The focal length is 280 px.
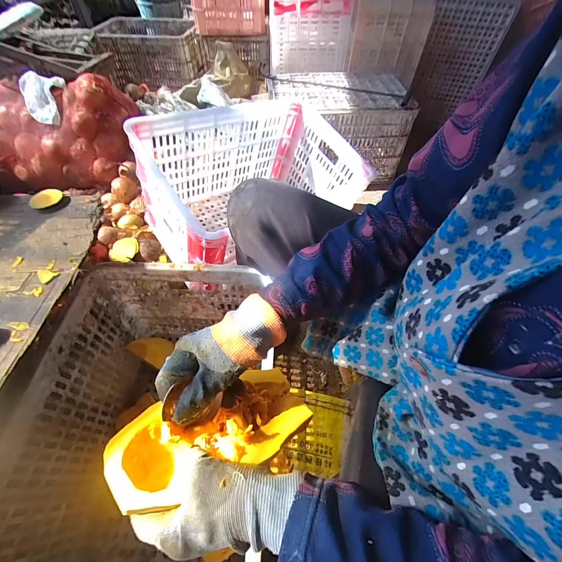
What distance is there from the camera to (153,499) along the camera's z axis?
0.761 feet

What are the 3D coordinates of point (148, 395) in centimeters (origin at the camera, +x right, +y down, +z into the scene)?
(-28.8, 25.0, 61.3)

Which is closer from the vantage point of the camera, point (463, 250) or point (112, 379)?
point (463, 250)

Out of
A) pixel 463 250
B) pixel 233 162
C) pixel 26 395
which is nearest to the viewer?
pixel 463 250

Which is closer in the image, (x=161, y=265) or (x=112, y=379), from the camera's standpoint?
(x=161, y=265)

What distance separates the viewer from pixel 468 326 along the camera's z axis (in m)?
0.150

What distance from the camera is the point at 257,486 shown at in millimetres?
225

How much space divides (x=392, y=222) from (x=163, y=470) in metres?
0.338

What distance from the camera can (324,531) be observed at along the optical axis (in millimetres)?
201

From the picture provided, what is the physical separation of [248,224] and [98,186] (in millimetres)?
978

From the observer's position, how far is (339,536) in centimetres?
19.9

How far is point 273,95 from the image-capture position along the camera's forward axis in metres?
1.093

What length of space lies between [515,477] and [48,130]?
136.3cm

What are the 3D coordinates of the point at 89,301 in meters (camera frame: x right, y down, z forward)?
(-0.348, 0.037, 0.513)

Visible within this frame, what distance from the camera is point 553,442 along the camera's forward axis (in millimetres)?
137

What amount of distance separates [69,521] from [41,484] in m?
0.118

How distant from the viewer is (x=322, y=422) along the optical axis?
632mm

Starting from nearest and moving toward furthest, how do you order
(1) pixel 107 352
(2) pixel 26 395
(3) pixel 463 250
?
(3) pixel 463 250, (2) pixel 26 395, (1) pixel 107 352

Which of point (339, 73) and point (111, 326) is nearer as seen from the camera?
point (111, 326)

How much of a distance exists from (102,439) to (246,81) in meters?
1.950

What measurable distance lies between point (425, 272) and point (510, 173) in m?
0.090

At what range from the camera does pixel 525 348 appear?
0.472ft

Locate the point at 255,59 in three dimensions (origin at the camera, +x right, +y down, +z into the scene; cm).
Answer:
(-20.7, -182.9, 232.4)
